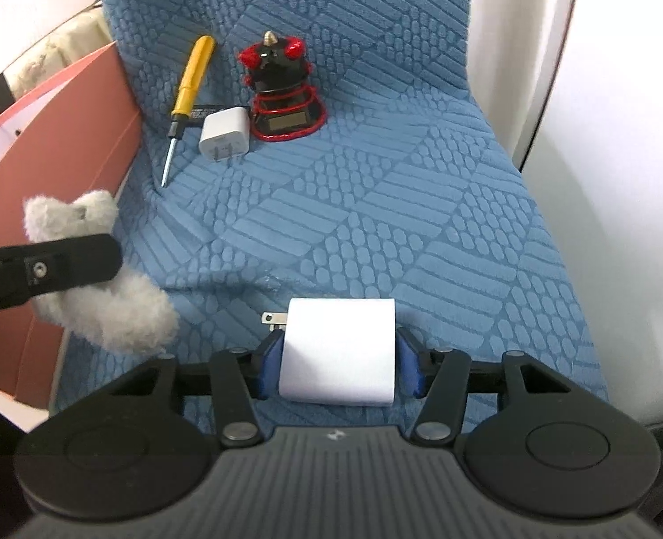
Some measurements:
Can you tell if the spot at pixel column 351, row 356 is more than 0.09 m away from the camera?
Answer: yep
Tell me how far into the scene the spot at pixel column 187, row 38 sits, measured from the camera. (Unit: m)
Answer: About 0.230 m from the camera.
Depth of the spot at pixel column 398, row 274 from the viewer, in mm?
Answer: It's about 180 mm away.
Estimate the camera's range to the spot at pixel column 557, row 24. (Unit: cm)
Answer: Looks like 20.3 cm.
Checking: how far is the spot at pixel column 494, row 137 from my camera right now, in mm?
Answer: That's 245 mm.
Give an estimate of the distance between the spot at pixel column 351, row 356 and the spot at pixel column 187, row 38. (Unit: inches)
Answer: Close to 12.3 in.
